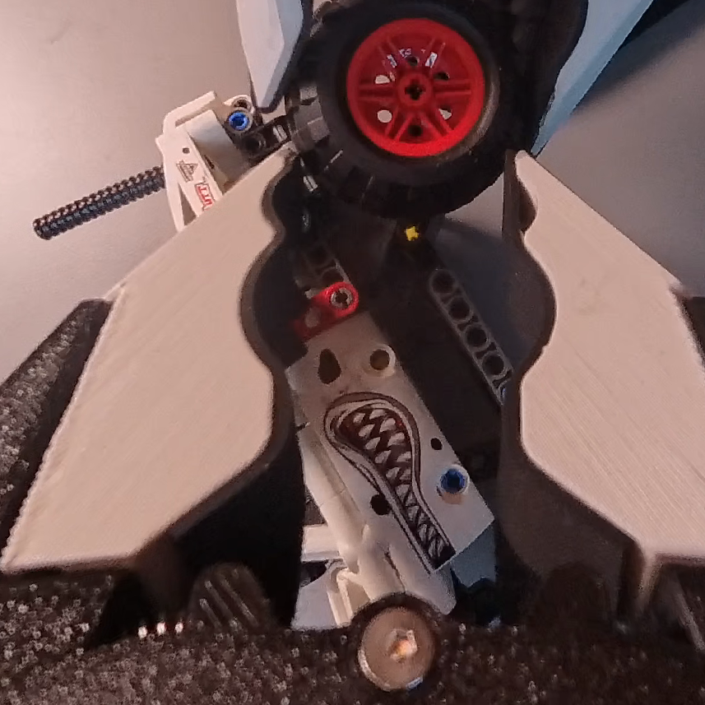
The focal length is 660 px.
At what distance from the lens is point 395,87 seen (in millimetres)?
138

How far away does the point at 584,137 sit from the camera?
233 mm

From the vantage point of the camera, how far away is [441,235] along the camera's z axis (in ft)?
0.781

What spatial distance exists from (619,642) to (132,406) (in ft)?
0.185

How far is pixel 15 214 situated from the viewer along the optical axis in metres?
0.256

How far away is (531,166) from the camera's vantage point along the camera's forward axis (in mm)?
121

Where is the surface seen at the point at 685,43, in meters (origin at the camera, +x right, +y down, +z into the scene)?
(0.131, -0.122, 0.229)

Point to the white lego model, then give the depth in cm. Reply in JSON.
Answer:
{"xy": [387, 448], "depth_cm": 15.3}

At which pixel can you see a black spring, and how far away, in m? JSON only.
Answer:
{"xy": [96, 209], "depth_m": 0.201}

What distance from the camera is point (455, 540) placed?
0.504 ft

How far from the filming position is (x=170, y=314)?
0.094 m

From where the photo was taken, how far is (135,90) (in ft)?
0.831

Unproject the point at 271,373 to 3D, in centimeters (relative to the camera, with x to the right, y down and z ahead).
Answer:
(-0.9, 0.1, 8.5)

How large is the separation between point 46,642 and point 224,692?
0.060 ft
